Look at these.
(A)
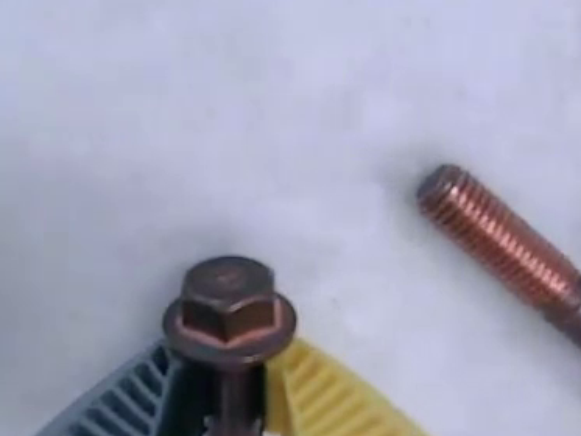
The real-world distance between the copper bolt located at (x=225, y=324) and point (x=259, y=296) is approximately 0.007 m.
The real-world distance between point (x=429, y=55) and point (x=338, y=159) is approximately 0.021 m.
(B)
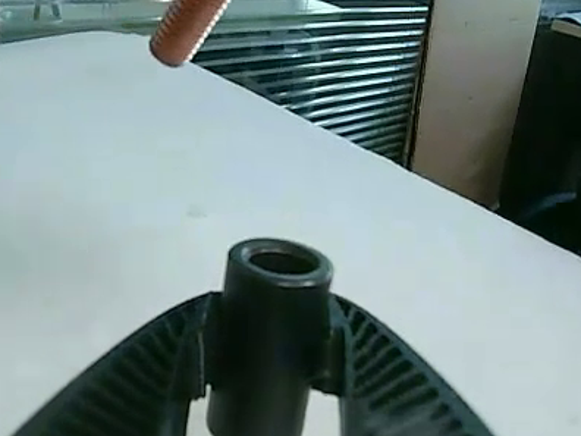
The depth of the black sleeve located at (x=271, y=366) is 0.126 m.
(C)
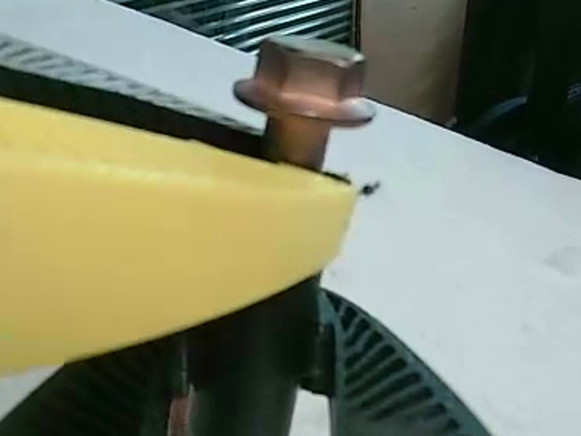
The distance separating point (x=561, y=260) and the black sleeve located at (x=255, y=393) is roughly 0.338 m.
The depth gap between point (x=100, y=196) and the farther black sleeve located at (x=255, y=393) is 0.059 m.
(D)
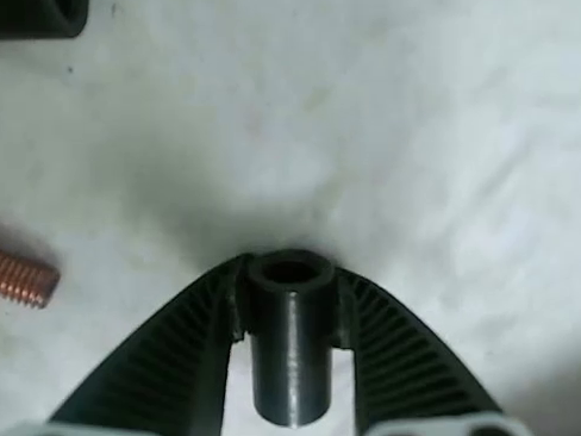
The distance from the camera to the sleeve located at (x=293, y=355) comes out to 0.110 m.
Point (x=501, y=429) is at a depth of 0.078 m.
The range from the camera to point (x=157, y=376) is 0.092 m.
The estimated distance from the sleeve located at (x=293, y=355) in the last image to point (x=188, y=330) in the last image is 0.022 m.
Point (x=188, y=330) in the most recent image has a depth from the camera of 0.101 m.
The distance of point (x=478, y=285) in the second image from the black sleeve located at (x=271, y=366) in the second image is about 0.354 m.
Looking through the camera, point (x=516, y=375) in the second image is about 0.375 m away.
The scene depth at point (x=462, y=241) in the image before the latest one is 0.423 m.
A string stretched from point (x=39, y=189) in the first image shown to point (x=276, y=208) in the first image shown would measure 0.040 m.
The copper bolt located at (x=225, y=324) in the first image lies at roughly 0.104 m from the camera.
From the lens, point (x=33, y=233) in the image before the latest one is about 0.060 m away.
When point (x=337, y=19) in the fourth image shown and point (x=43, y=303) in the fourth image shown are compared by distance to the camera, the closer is point (x=337, y=19) in the fourth image shown.
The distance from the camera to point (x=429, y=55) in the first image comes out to 0.109 m.
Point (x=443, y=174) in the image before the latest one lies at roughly 0.494 m from the camera.
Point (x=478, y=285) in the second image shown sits 0.454 m from the camera.
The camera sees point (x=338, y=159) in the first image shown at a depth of 0.115 m.
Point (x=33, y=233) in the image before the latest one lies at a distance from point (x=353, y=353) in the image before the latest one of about 0.066 m.
